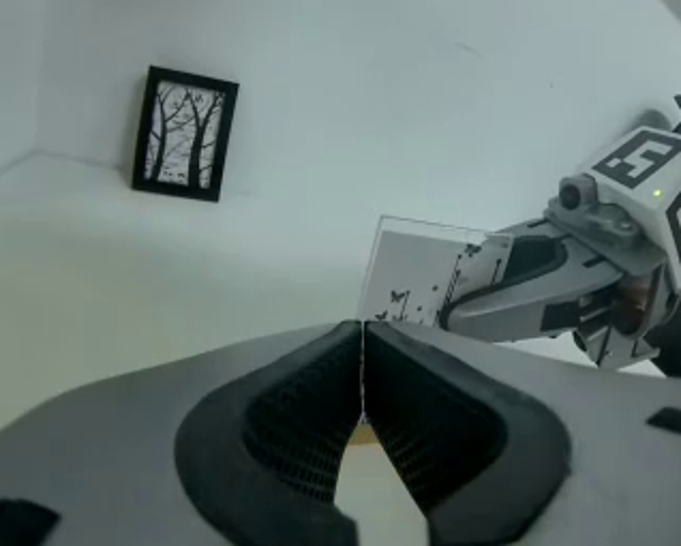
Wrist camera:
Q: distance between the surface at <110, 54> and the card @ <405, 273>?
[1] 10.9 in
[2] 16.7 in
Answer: 2
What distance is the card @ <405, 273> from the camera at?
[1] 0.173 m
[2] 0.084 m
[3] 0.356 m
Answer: 1
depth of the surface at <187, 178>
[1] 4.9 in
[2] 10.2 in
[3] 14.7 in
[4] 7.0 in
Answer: 3
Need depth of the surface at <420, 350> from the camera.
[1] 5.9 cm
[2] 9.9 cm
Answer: 2
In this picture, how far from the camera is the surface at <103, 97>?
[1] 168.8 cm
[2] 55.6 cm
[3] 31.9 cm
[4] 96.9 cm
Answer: 3
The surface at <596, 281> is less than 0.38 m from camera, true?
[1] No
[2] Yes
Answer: 2
